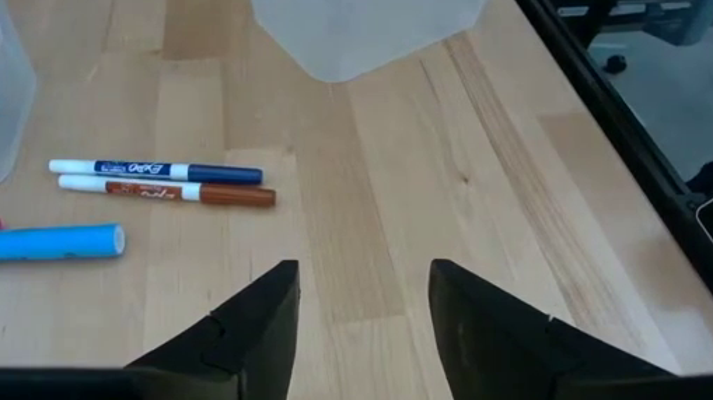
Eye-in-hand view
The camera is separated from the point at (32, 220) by 27 cm.
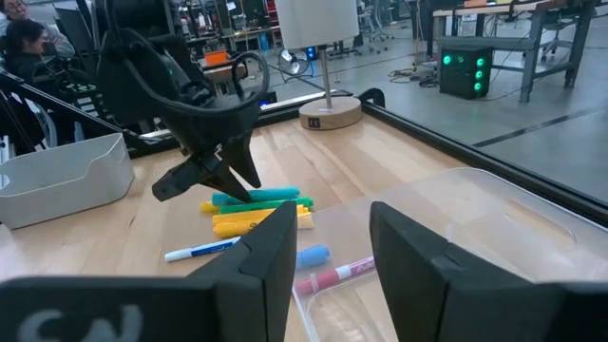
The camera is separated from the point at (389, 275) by 9 cm.
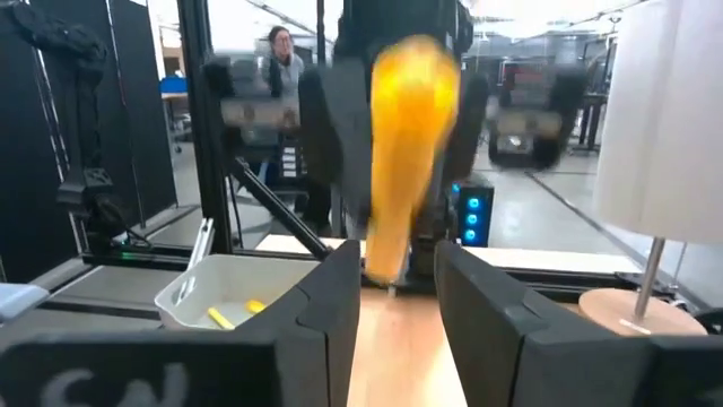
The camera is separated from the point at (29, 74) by 224 cm.
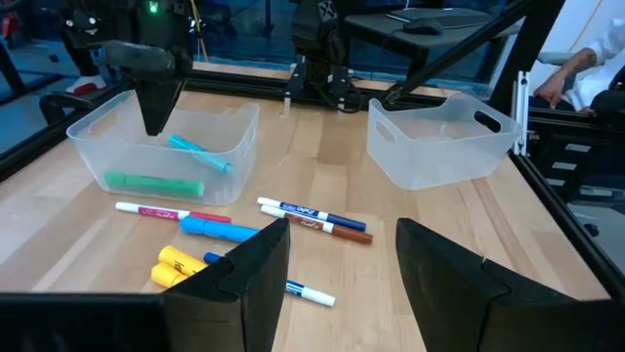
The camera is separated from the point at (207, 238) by 35 cm.
